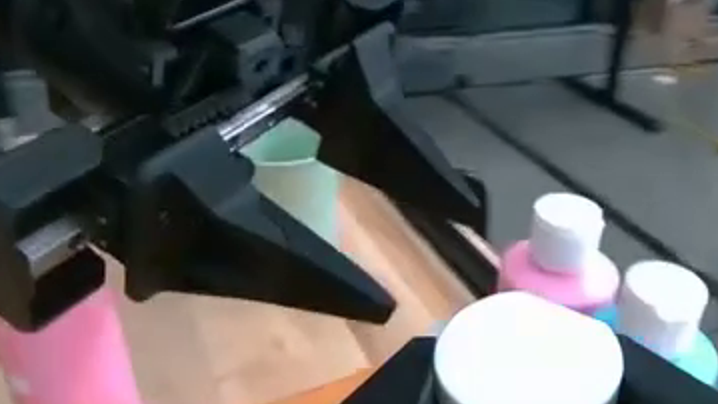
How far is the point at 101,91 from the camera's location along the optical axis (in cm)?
21.9

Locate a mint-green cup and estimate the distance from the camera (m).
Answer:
(293,169), 0.420 m

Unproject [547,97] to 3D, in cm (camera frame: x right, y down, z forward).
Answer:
(97.0, -54.0, 326.0)

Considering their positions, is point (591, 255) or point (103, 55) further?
point (591, 255)

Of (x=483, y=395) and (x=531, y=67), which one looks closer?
(x=483, y=395)

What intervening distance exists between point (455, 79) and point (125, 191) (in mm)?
3372

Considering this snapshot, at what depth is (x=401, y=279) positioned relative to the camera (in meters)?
0.48

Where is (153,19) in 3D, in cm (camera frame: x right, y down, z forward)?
(-6.0, -5.4, 20.9)

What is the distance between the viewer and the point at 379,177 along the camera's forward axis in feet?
0.84

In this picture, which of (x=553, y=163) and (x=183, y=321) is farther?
(x=553, y=163)

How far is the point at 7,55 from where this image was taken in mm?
239

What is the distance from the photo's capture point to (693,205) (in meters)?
2.27

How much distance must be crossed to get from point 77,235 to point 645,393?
153 millimetres

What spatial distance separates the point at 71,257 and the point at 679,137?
3.08m

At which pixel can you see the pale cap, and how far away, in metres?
(527, 369), 0.085 metres

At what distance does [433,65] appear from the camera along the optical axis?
357.6 cm

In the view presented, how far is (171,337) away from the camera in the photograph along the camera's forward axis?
0.44 meters

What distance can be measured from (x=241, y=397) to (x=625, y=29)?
3.10 metres

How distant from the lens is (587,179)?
2.48 meters
